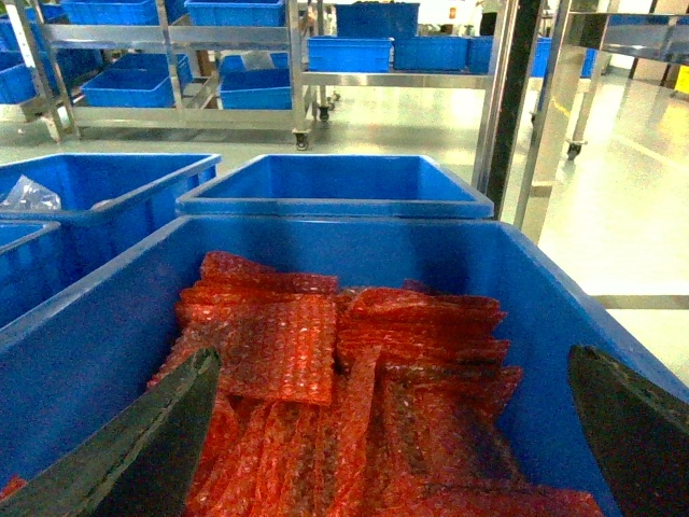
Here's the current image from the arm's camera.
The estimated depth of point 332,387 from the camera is 13 in.
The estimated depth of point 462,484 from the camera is 10 in.
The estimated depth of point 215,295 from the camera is 16 in.
